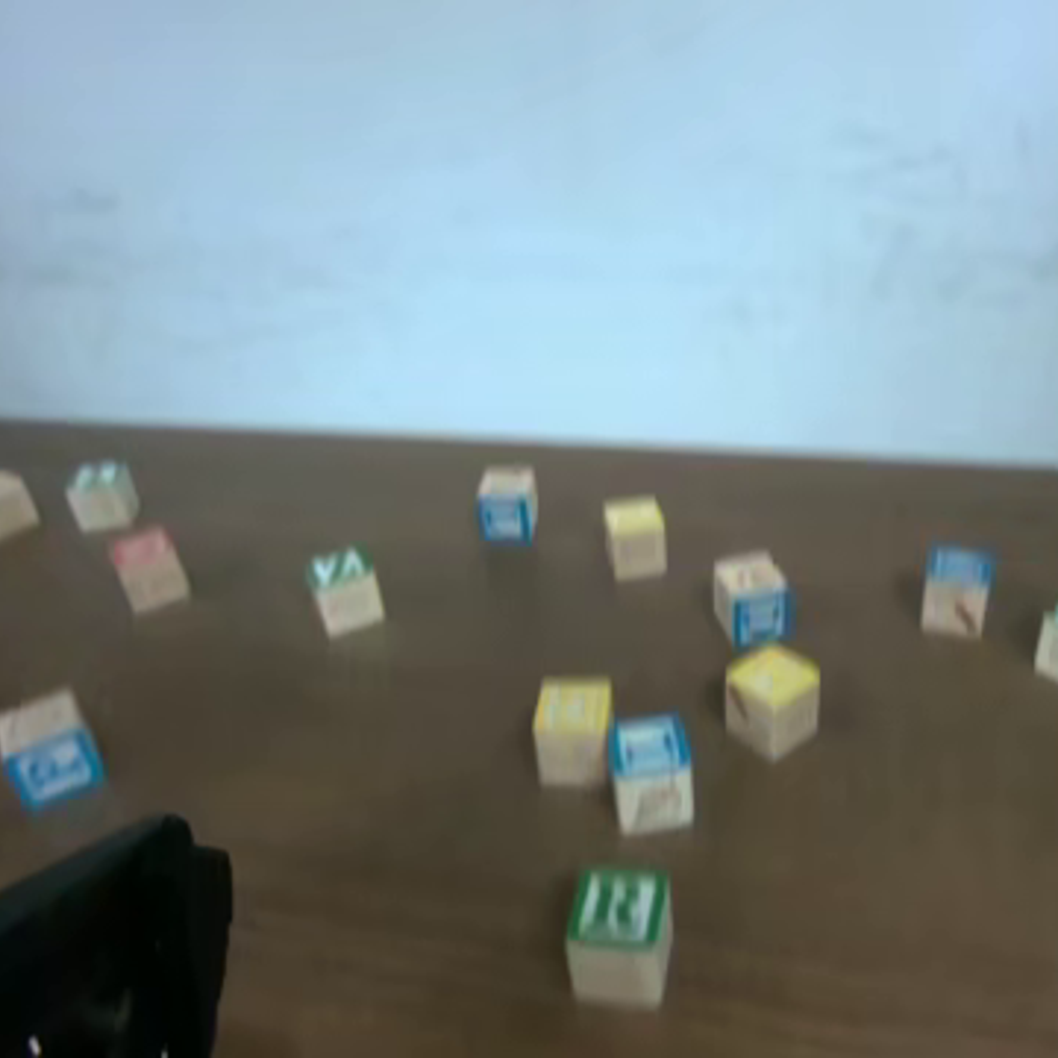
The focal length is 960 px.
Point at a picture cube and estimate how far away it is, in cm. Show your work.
Location: (650, 753)
Edge pixels: (644, 718), (659, 828)
Apparent size = sqrt((659 - 644)**2 + (828 - 718)**2) = 111 px
Physical size ~ 4.4 cm
Depth = focal length * physical size / apparent size = 960 * 4.4 / 111 = 38.1 cm
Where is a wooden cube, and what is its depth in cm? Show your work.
Location: (624, 897)
Edge pixels: (620, 871), (620, 1003)
Apparent size = 1003 - 871 = 132 px
Physical size ~ 4.2 cm
Depth = focal length * physical size / apparent size = 960 * 4.2 / 132 = 30.5 cm
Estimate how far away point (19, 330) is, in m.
0.727
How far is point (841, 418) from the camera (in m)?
0.648
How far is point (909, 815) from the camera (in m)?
0.385
